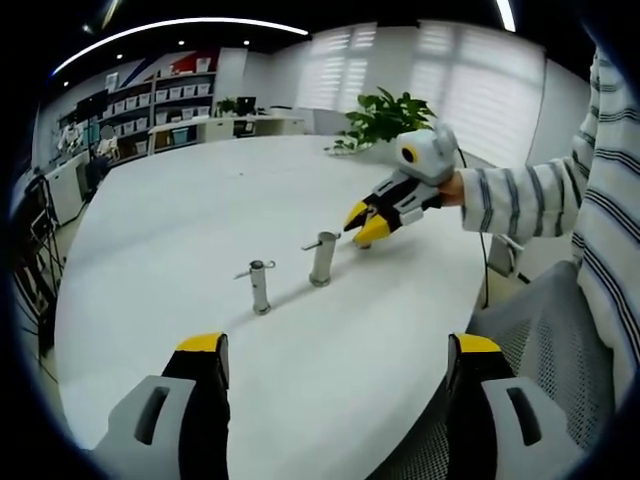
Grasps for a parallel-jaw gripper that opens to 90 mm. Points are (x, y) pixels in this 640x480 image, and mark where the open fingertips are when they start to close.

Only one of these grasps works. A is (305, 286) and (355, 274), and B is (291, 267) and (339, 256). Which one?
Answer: B

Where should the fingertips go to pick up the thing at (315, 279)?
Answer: [[285, 267], [343, 255]]

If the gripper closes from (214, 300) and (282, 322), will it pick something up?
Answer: No

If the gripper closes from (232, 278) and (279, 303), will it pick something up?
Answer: Yes

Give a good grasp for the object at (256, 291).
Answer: [[228, 304], [283, 271]]

